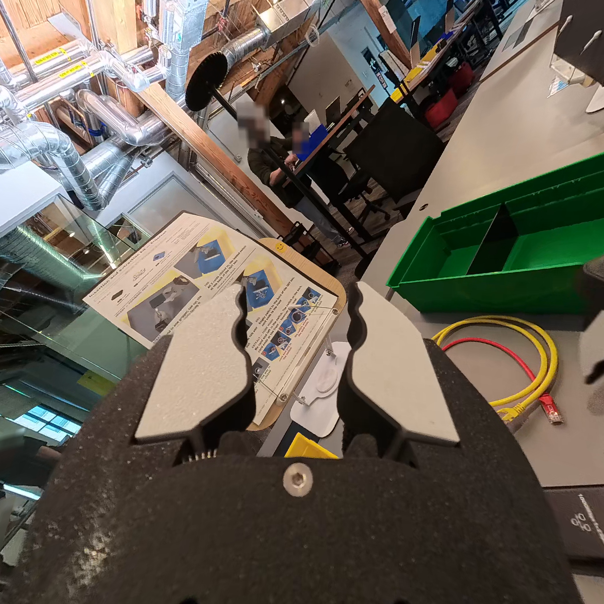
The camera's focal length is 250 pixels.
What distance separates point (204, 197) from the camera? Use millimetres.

About 4042 millimetres.

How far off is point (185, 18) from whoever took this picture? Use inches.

About 86.5 inches.

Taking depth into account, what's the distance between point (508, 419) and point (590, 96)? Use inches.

About 35.9 inches.

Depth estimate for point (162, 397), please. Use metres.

About 0.068 metres.

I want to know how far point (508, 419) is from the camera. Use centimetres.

About 29.1 centimetres.

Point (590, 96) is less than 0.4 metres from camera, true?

No.

